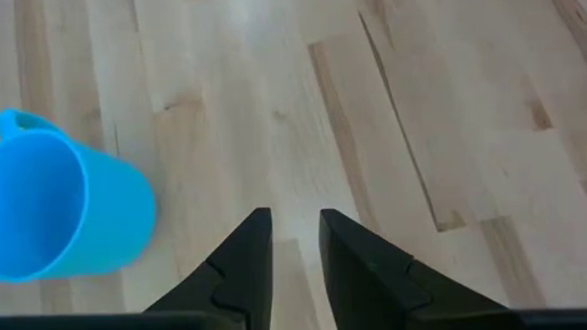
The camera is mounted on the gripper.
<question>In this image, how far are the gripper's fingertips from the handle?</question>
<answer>23.0 cm</answer>
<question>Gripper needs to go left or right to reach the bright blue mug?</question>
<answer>Left</answer>
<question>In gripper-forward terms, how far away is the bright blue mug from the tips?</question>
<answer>16.5 cm</answer>
